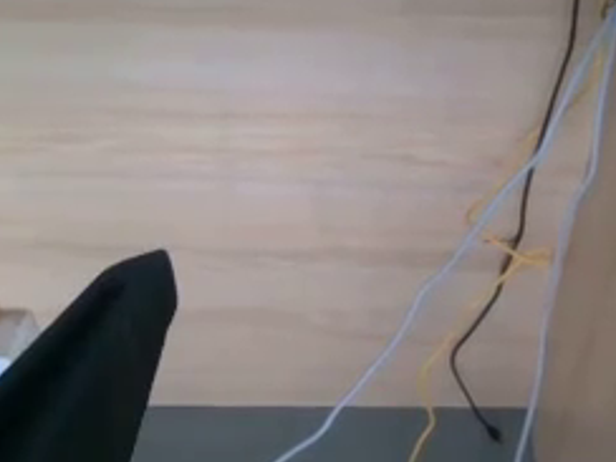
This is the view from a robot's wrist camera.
Are the camera and the point at 531,324 separated by more than 50 cm? Yes or no?
yes
Depth of the point at 448,109 from the viewer (cm)?
90.0 cm
Could you estimate how far the point at 614,13 is from the camera (cm)?
76.7 cm
Which is at less depth: the point at 311,203 or the point at 278,382?
the point at 311,203
Quick check: how far is the point at 448,109 from the point at 531,324 (cm)?
33.9 cm
Camera-to-point at 374,157 range (cm)?
95.0 cm
What's the as-the-crow-flies distance from the point at 311,203 to the point at 82,92 (cm)?
26.6 cm
Please give distance of the point at 374,157 from the point at 614,13. Report lengths in cm.
29.9 cm
